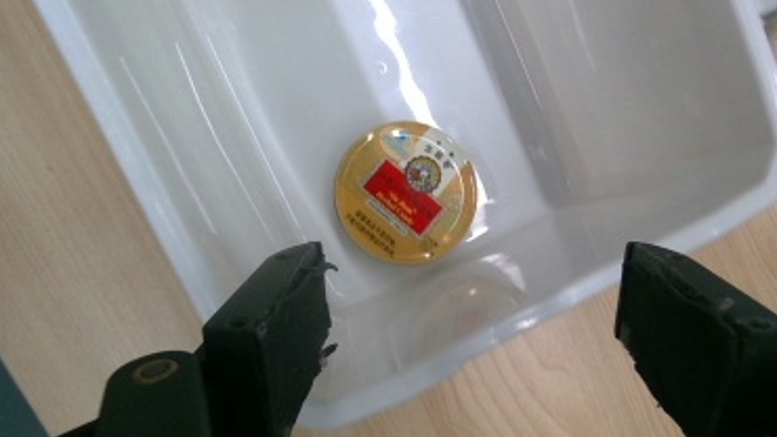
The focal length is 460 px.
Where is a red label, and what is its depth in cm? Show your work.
Position in the image: (406, 192)
Edges: (375, 174), (431, 222)
Apparent size = sqrt((431 - 375)^2 + (222 - 174)^2) = 74 px
Physical size: about 3.5 cm
Distance = focal length * physical size / apparent size = 460 * 3.5 / 74 = 21.8 cm
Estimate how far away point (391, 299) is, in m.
0.245
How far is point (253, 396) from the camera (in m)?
0.070
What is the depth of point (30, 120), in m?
0.219
